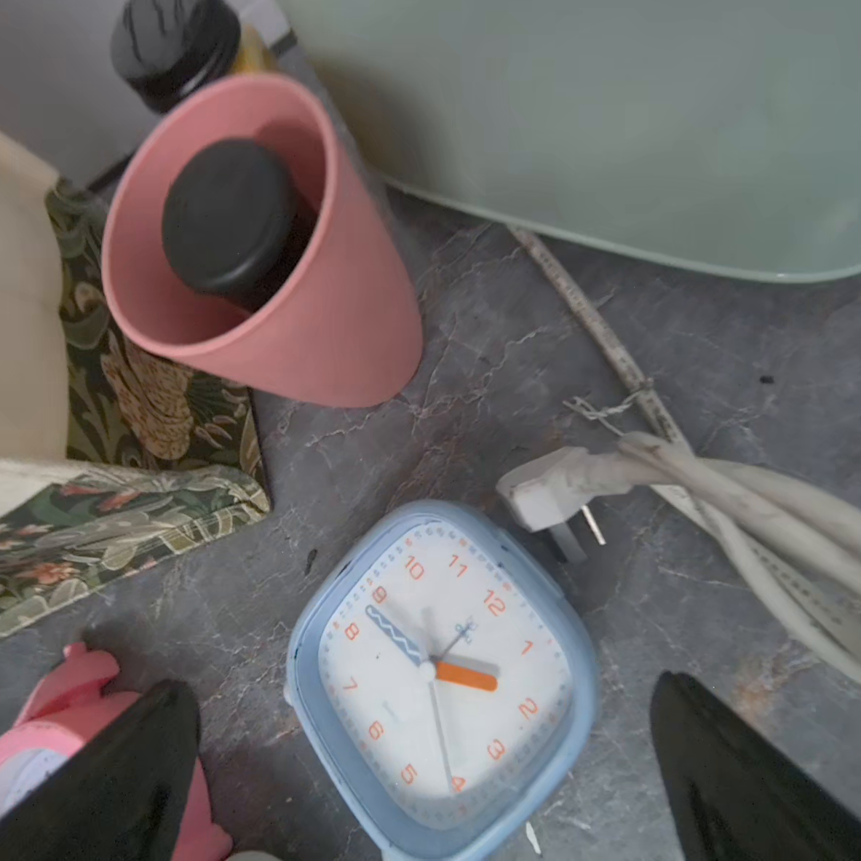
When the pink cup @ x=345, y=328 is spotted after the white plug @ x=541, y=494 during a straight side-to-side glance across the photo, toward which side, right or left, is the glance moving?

Left

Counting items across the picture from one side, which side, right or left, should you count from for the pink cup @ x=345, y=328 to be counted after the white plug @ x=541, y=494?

Right

